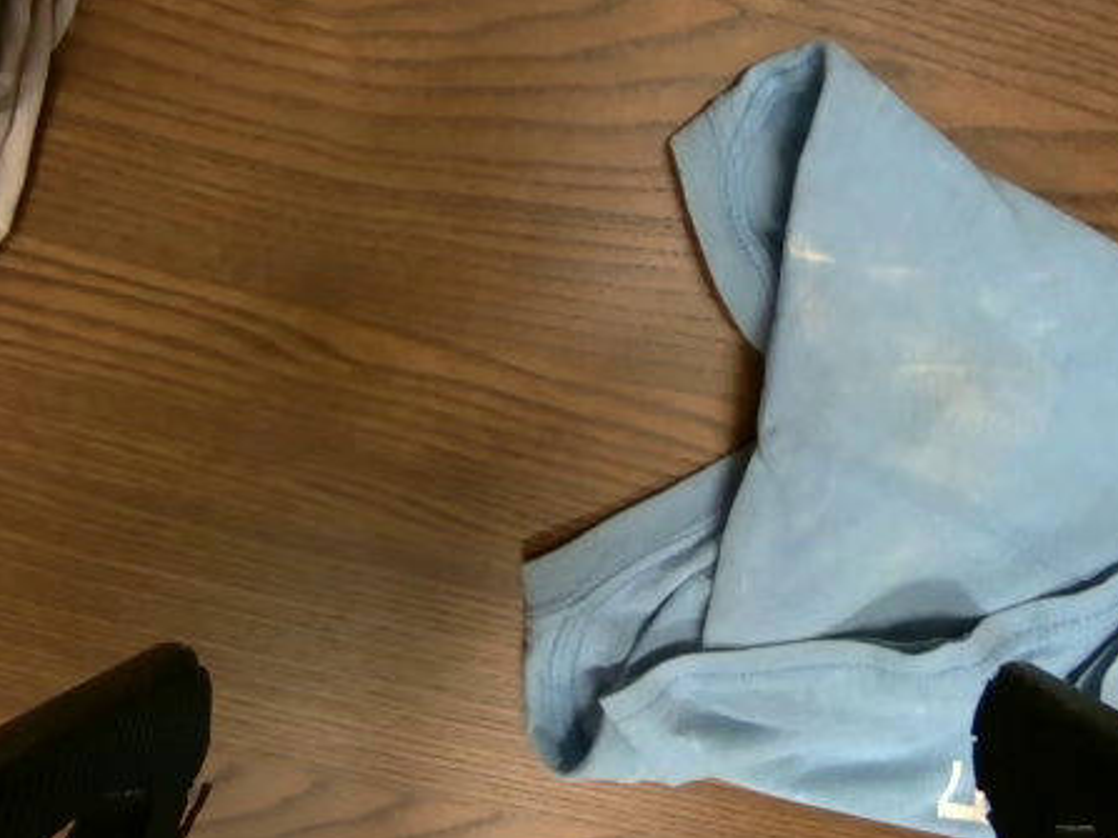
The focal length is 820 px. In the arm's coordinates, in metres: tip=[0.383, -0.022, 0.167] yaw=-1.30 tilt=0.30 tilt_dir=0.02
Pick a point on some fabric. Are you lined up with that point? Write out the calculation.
Fabric: at (781, 619)
Going straight down, the gripper lands at: (556, 419)
Error right in the image ~ 0.073 m
Error up in the image ~ -0.062 m
Image right, in the arm's axes = (cos(yaw), sin(yaw)) = (cos(-1.30), sin(-1.30)) = (0.267, -0.964)
Image up, in the arm's axes = (-sin(yaw), cos(yaw)) = (0.964, 0.267)
Move = error right * image right + error up * image up = 0.073 * (0.267, -0.964) + (-0.062) * (0.964, 0.267) = (-0.040, -0.087) m
Goal = tip + move = (0.383, -0.022) + (-0.040, -0.087) = (0.343, -0.109) m
Length of the move = sqrt((-0.040)**2 + (-0.087)**2) = 0.096 m
Lined up (within 0.02 m)? 0.096 >= 0.02, so no
